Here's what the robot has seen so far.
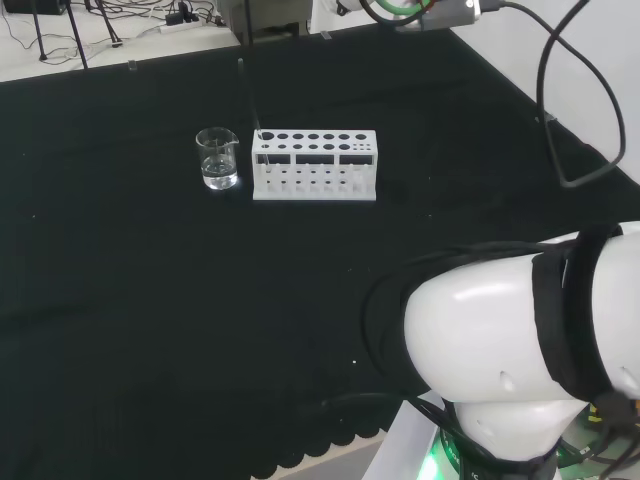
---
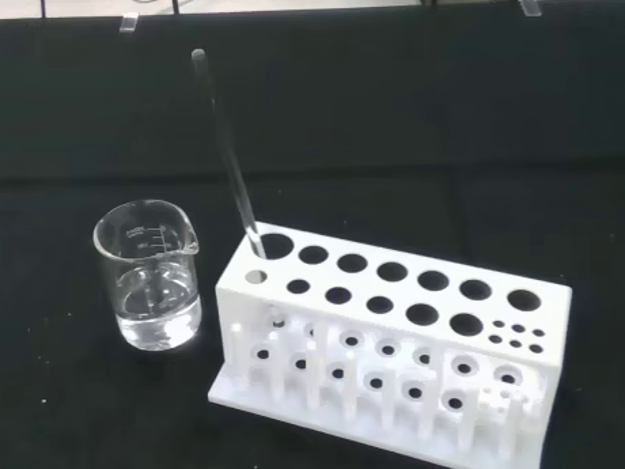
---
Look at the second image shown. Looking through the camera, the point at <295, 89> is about 90.4 cm away.
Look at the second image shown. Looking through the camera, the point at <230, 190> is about 77.5 cm away.
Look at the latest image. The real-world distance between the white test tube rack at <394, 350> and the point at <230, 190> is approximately 28.2 cm.
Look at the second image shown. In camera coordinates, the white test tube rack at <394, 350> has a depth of 55.6 cm.
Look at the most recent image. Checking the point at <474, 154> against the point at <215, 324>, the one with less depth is the point at <215, 324>.
